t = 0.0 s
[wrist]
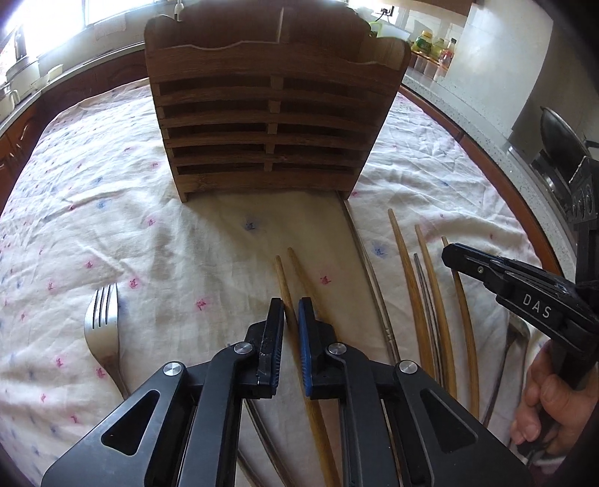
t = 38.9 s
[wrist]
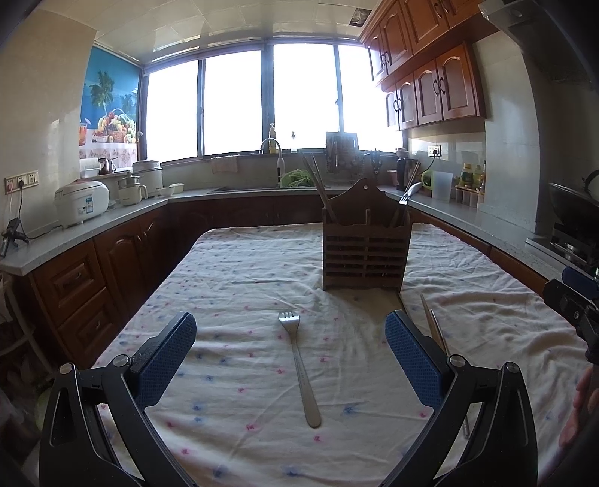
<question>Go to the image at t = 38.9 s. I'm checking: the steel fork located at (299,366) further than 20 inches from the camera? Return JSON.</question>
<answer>{"value": false}</answer>
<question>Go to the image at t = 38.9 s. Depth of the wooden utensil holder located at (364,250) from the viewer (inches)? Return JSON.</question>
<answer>{"value_in": 14.1}</answer>
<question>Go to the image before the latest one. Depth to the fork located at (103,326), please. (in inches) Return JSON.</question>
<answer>{"value_in": 3.8}</answer>
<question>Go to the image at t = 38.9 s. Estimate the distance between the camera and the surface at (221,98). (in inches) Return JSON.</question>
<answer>{"value_in": 72.1}</answer>
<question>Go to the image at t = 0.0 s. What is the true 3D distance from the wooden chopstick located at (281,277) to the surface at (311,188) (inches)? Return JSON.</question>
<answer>{"value_in": 3.3}</answer>
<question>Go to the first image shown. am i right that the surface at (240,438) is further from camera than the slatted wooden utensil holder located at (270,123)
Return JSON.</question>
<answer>{"value": false}</answer>
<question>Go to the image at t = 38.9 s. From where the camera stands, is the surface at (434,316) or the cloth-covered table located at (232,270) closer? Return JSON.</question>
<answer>{"value": "surface at (434,316)"}</answer>
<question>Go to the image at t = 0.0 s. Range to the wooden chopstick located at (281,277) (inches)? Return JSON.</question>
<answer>{"value_in": 5.6}</answer>
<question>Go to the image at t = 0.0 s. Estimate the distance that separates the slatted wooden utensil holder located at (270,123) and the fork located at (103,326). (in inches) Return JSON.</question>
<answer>{"value_in": 6.2}</answer>
